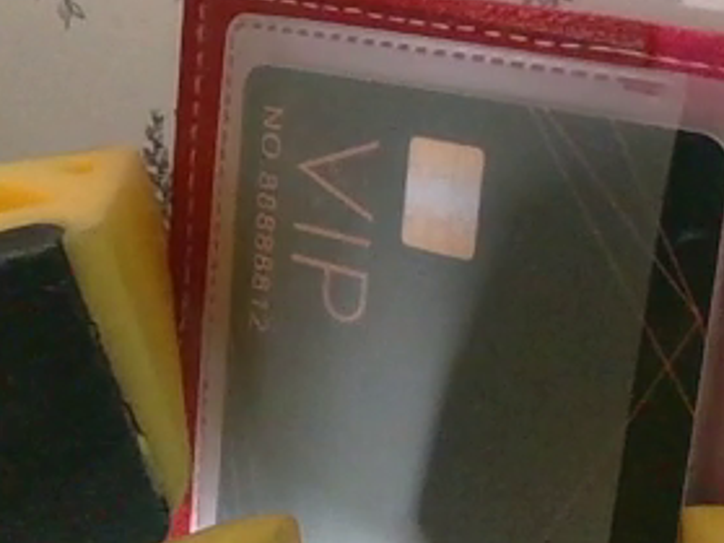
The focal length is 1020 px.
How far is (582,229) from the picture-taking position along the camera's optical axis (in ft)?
0.32

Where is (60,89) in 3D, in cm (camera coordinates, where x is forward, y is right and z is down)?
(14.2, -4.1, -2.5)

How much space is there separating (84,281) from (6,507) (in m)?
0.02

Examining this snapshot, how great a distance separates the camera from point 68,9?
139 mm

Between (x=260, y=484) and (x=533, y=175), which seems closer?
(x=533, y=175)

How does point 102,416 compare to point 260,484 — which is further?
point 260,484

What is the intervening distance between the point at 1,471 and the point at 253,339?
0.128 feet

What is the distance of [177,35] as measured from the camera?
0.418 ft

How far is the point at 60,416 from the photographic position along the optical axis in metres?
0.09

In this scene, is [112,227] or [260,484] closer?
[112,227]

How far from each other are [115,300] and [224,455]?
0.04 m

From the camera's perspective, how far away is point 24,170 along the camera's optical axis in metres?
0.11

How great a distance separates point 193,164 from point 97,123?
0.073 ft

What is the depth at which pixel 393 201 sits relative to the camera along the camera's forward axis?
0.11 metres

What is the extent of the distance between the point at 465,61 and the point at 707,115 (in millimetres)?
26

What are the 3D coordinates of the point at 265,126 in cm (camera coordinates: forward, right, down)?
(11.7, -1.1, -1.7)

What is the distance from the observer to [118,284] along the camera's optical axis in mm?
97

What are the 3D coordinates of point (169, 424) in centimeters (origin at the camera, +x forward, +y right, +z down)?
(10.6, -1.9, 1.5)

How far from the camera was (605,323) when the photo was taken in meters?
0.10

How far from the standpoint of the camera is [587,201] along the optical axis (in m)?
0.10

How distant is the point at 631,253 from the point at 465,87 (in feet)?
0.08
